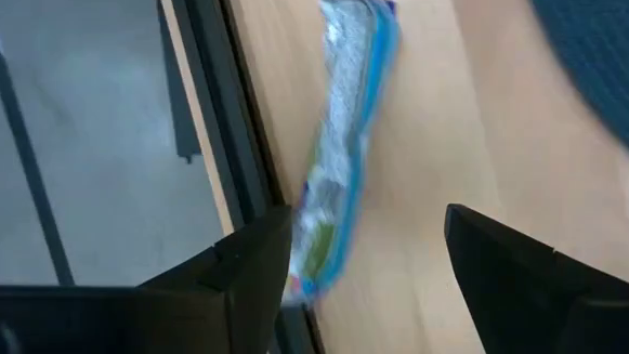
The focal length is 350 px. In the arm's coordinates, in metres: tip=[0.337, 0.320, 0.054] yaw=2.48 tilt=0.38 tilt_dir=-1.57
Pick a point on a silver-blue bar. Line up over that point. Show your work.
Silver-blue bar: at (341, 149)
Spot straight below the gripper: (379, 196)
Offset right in the image ≈ -0.012 m
Offset up in the image ≈ 0.022 m
Image right, in the arm's axes = (cos(yaw), sin(yaw)) = (cos(2.48), sin(2.48)) = (-0.789, 0.614)
Image up, in the arm's axes = (-sin(yaw), cos(yaw)) = (-0.614, -0.789)
Move = offset right · image right + offset up · image up = -0.012 · (-0.789, 0.614) + 0.022 · (-0.614, -0.789) = (-0.004, -0.025) m
New position = tip + move = (0.337, 0.320) + (-0.004, -0.025) = (0.333, 0.295) m
Length of the move = √((-0.004)² + (-0.025)²) = 0.025 m
Lined up already (within 0.02 m)? 0.025 ≥ 0.02, so no
